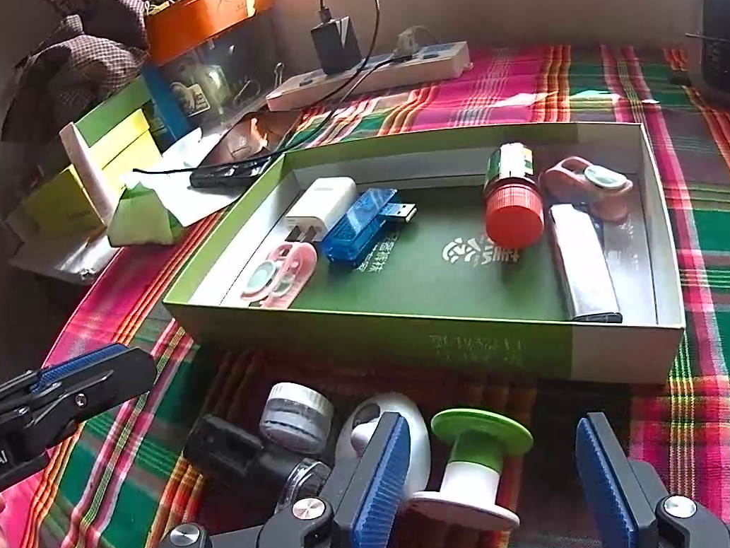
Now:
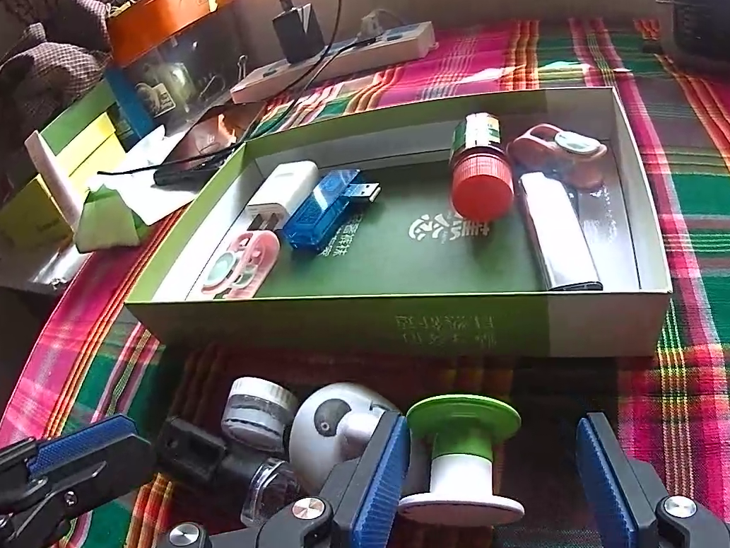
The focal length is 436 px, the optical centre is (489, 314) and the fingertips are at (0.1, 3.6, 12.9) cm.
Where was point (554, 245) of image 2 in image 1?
[579, 275]
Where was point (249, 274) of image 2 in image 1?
[287, 283]
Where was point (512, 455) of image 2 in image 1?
[528, 470]
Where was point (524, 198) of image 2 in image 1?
[552, 228]
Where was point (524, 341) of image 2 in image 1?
[548, 365]
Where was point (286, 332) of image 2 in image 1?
[321, 342]
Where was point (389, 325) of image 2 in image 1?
[421, 343]
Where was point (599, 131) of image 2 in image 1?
[626, 166]
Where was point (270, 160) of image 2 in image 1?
[308, 173]
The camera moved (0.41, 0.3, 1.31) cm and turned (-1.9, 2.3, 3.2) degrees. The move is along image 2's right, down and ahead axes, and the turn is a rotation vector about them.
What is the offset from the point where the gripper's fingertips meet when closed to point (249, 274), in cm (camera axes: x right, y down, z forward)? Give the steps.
Same point in image 1: (287, 283)
Lens distortion: too large to triangulate
Depth by eye ≈ 18.9 cm
Right of the camera ≈ -11.7 cm
Down from the camera ≈ -2.0 cm
From the fingertips = (right, down, depth) - fingertips = (-11.7, -2.0, 18.9) - (0.1, 3.6, 12.9) = (-11.8, -5.6, 6.0) cm
Between the fingers? no
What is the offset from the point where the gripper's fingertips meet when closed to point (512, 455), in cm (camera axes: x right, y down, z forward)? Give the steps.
Same point in image 1: (528, 470)
Lens distortion: small
With the camera's turn undone = (528, 470) rotated by (1.9, -2.3, -3.2) degrees = (518, 452)
Disparity in x = 518 - 512 = 6 px, too small to triangulate
Depth by eye ≈ 13.3 cm
Right of the camera ≈ 0.7 cm
Down from the camera ≈ 4.5 cm
From the fingertips = (right, down, depth) - fingertips = (0.7, 4.5, 13.3) - (0.1, 3.6, 12.9) = (0.6, 0.9, 0.4) cm
Between the fingers? yes
